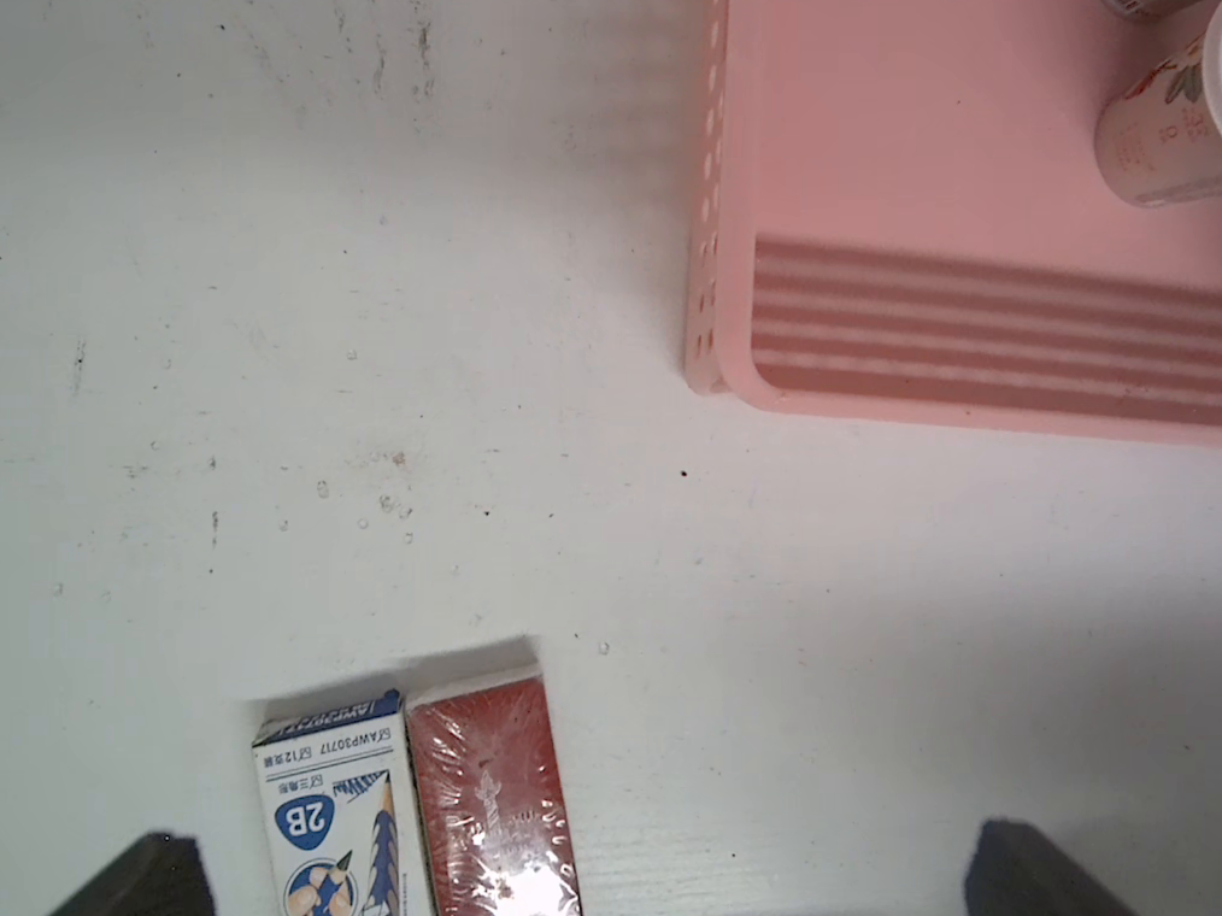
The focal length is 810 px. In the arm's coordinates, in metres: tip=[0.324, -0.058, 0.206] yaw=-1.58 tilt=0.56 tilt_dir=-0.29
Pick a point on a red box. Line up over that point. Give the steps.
Red box: pixel (517, 897)
Where the gripper would land: (500, 594)
Gap right in the picture ≈ 0.005 m
Gap up in the picture ≈ -0.091 m
Picture right, in the arm's axes = (cos(yaw), sin(yaw)) = (cos(-1.58), sin(-1.58)) = (-0.009, -1.000)
Picture up, in the arm's axes = (-sin(yaw), cos(yaw)) = (1.000, -0.009)
Move = gap right × picture right + gap up × picture up = 0.005 × (-0.009, -1.000) + (-0.091) × (1.000, -0.009) = (-0.091, -0.004) m
Goal = tip + move = (0.324, -0.058) + (-0.091, -0.004) = (0.233, -0.062) m
Length of the move = √((-0.091)² + (-0.004)²) = 0.091 m
Lined up before the move (within 0.02 m)? 0.091 ≥ 0.02, so no
